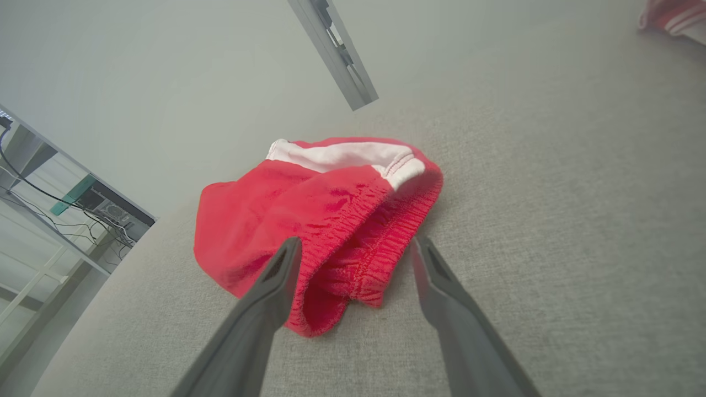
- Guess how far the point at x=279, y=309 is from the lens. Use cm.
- 8.3 centimeters
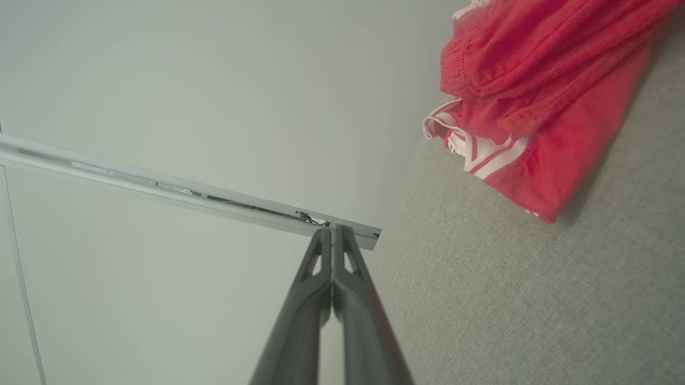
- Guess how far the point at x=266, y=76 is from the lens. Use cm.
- 67.2 centimeters
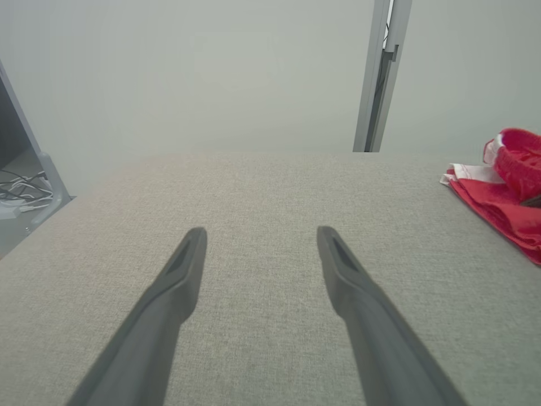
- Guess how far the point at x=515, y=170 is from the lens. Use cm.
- 25.3 centimeters
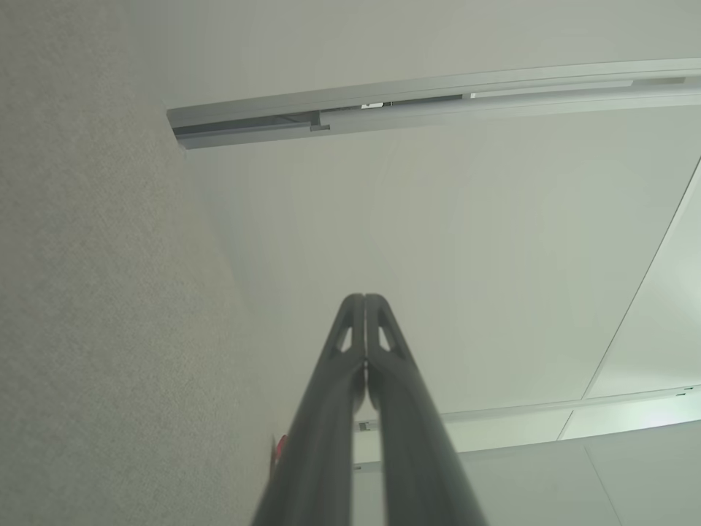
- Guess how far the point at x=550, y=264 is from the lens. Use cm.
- 83.2 centimeters
